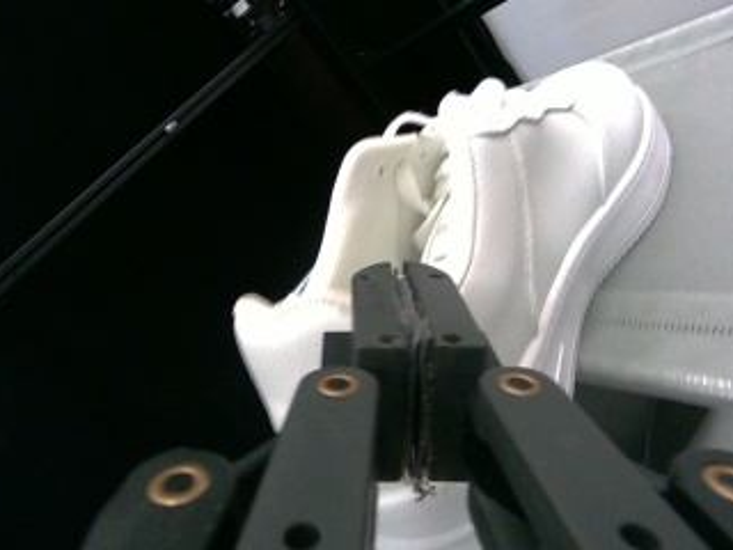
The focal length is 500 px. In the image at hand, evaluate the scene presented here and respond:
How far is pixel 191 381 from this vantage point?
1167 mm

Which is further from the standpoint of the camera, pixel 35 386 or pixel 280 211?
pixel 280 211

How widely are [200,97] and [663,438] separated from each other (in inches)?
44.08

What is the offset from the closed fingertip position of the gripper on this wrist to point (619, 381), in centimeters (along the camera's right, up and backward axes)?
(8.4, -3.1, -6.6)

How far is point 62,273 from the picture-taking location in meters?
1.003

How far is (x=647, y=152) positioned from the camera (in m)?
0.226

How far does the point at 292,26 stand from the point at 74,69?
522 millimetres

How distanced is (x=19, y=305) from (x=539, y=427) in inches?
45.14

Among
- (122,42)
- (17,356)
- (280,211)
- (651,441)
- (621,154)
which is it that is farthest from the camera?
(280,211)

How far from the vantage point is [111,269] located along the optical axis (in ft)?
3.464

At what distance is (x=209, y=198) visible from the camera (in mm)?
1168

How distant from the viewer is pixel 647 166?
0.736 feet

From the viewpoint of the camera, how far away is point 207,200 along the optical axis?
1.164 m

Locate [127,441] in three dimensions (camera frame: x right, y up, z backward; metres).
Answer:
(-0.536, -0.372, -1.097)

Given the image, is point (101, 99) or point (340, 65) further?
point (340, 65)

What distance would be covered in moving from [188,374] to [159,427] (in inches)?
5.26

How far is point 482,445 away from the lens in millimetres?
73

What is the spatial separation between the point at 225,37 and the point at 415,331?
128.5 cm

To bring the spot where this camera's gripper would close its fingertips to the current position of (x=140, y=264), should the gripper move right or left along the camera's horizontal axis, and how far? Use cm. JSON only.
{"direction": "left", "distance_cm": 50.7}

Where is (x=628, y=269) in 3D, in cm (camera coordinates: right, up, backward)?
(11.1, 0.2, -21.3)

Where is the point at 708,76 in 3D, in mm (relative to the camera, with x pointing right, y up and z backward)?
(186, 108, -273)

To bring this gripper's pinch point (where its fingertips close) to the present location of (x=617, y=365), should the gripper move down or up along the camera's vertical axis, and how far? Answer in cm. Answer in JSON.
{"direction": "down", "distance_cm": 2.6}

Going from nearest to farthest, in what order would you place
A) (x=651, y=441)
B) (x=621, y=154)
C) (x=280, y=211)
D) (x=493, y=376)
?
1. (x=493, y=376)
2. (x=621, y=154)
3. (x=651, y=441)
4. (x=280, y=211)

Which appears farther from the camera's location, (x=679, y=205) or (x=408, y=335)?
(x=679, y=205)

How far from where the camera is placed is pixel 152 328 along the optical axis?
3.653 ft

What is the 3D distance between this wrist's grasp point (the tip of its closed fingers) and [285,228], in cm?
119.7

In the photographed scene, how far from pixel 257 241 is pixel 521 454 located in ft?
4.017
